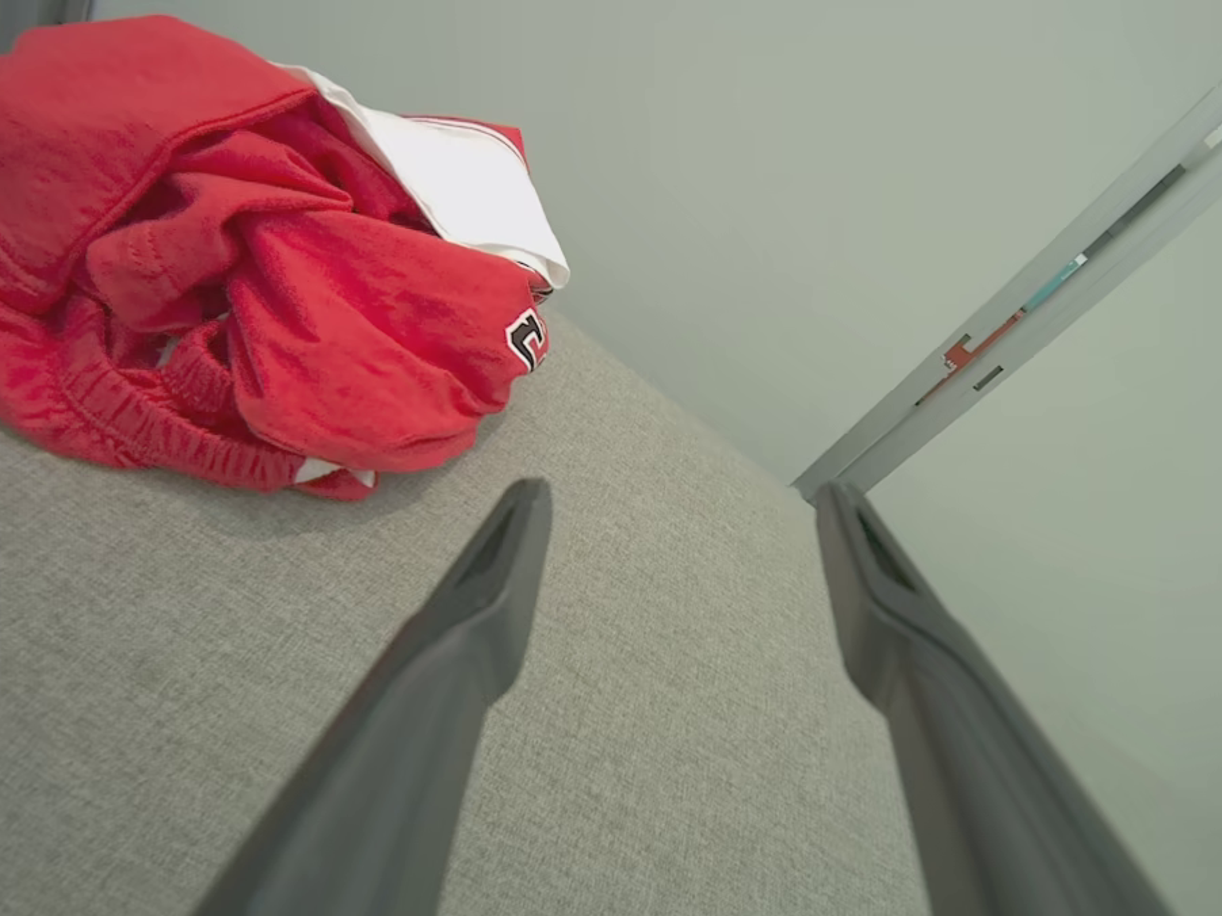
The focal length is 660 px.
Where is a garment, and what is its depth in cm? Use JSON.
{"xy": [140, 221], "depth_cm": 18.6}
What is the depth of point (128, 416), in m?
0.182
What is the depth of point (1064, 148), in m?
0.592
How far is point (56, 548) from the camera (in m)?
0.170
